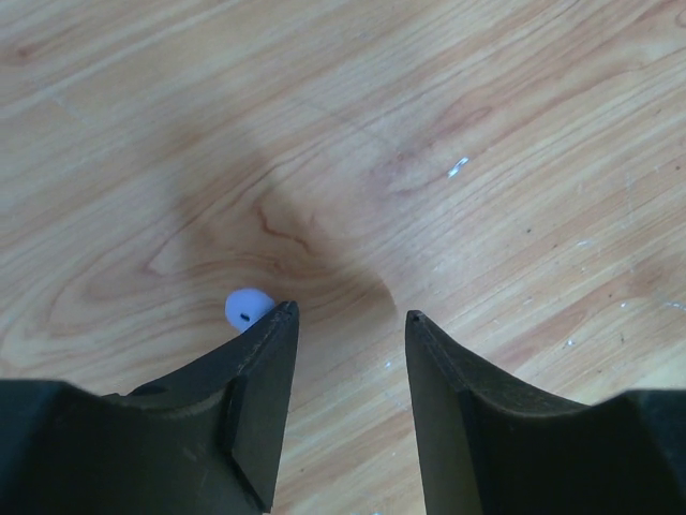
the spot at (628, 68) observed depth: 15.3cm.
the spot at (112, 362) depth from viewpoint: 14.3cm.
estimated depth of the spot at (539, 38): 14.3cm.
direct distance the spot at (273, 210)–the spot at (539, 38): 10.9cm.
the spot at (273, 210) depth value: 14.0cm.
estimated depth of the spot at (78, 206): 12.7cm.
